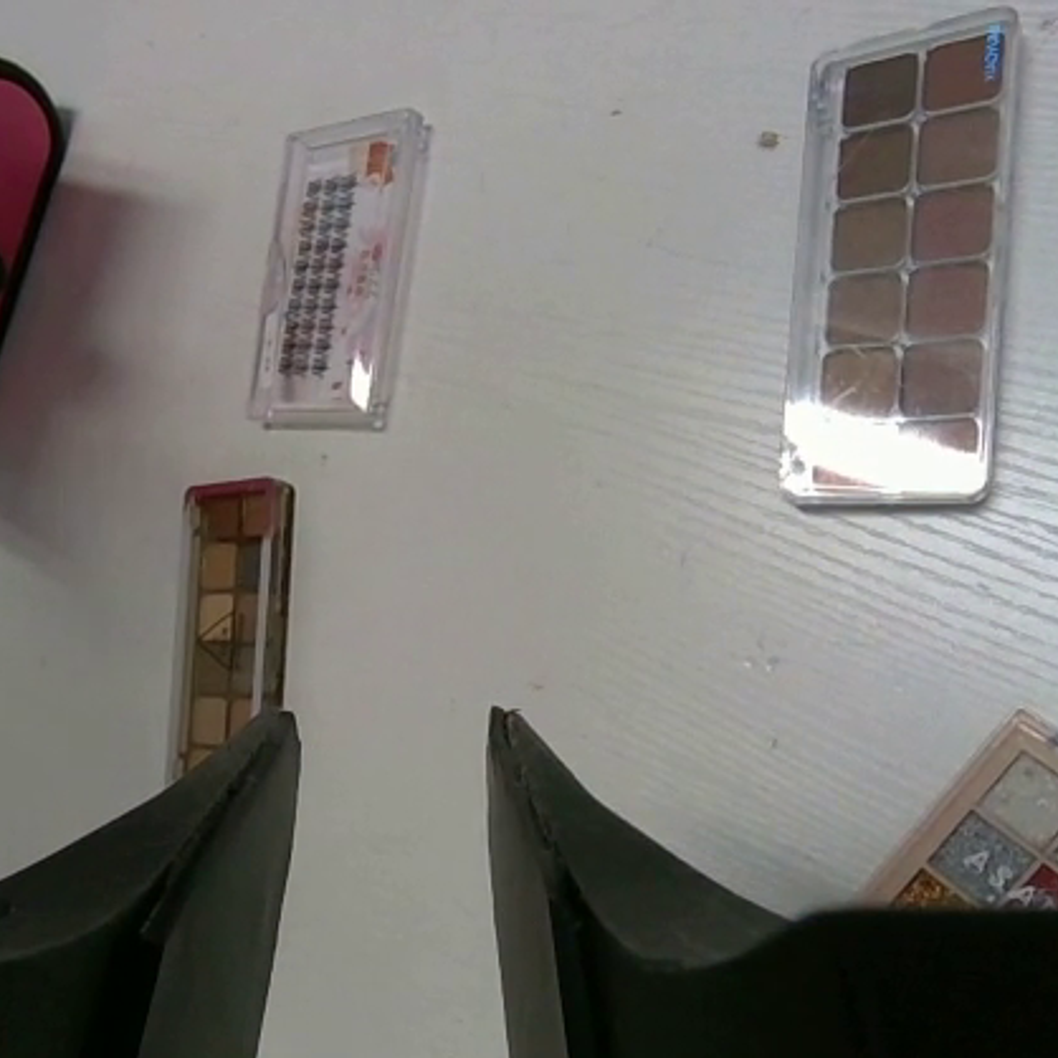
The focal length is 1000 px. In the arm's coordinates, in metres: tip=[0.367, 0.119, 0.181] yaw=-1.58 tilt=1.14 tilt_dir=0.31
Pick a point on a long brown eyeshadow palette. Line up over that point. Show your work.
Long brown eyeshadow palette: pixel (907, 153)
Going straight down, the gripper lands at: (736, 757)
Offset right in the picture ≈ 0.056 m
Offset up in the picture ≈ 0.166 m
Picture right, in the arm's axes = (cos(yaw), sin(yaw)) = (cos(-1.58), sin(-1.58)) = (-0.009, -1.000)
Picture up, in the arm's axes = (-sin(yaw), cos(yaw)) = (1.000, -0.009)
Move = offset right × picture right + offset up × picture up = 0.056 × (-0.009, -1.000) + 0.166 × (1.000, -0.009) = (0.165, -0.057) m
Goal = tip + move = (0.367, 0.119) + (0.165, -0.057) = (0.532, 0.062) m
Distance to move = √(0.165² + (-0.057)²) = 0.175 m
Lined up to begin with (within 0.02 m)? 0.175 ≥ 0.02, so no
